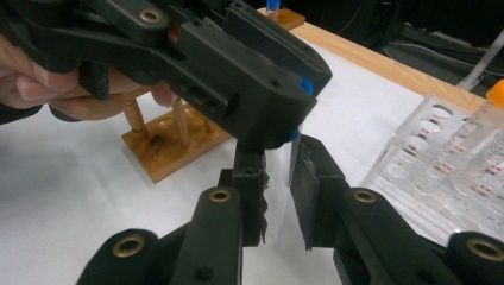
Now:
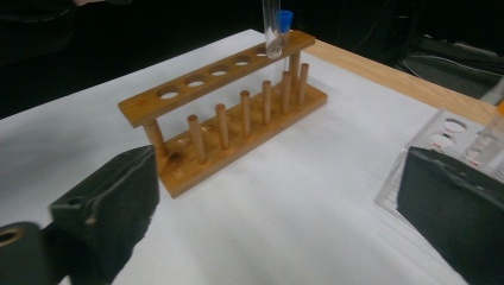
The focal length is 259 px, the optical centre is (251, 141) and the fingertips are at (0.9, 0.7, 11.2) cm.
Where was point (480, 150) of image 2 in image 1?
[465, 136]
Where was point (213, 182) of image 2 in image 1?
[197, 165]
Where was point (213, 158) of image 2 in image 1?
[197, 141]
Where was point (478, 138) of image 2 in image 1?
[465, 124]
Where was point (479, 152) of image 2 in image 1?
[464, 138]
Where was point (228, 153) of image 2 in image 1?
[213, 136]
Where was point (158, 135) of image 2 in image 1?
[138, 117]
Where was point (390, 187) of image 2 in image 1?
[377, 171]
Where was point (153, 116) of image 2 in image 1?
[133, 96]
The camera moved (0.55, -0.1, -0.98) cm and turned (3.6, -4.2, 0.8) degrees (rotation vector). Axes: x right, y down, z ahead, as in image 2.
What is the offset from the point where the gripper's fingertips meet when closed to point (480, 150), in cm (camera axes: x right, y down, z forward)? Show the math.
In image 1: (465, 136)
Lens distortion: small
Without the rotation = (465, 136) rotated by (-3.6, 4.2, -0.8) degrees = (499, 149)
Shift in x = 499 - 480 = 19 px
Pixels from centre = 499 - 251 = 248 px
Depth = (focal length × move right - pixels from centre × move ahead) / shift = (259 × 0.55 - 248 × (-0.98)) / 19 = (142.45 - (-243.04)) / 19 = 385.49 / 19 = 20.3 cm
Right of the camera ≈ 18.1 cm
Down from the camera ≈ 0.7 cm
Offset = (right, down, depth) - fingertips = (18.1, 0.7, 20.3) - (0.9, 0.7, 11.2) = (17.2, 0.0, 9.1) cm
Between the fingers? no
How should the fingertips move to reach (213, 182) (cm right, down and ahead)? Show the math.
In image 1: (197, 165)
Lens distortion: small
Without the rotation = (197, 165) rotated by (-3.6, 4.2, -0.8) degrees = (217, 182)
Shift in x = 217 - 213 = 4 px, too small to triangulate
Estimated depth ≈ 27.5 cm
Right of the camera = (x - centre x) × depth / focal length = (213 - 251) × 27.5 / 259 = -4.0 cm
Down from the camera = (y - centre y) × depth / focal length = (182 - 141) × 27.5 / 259 = 4.4 cm
Offset = (right, down, depth) - fingertips = (-4.0, 4.4, 27.5) - (0.9, 0.7, 11.2) = (-4.9, 3.7, 16.3) cm
Between the fingers? no
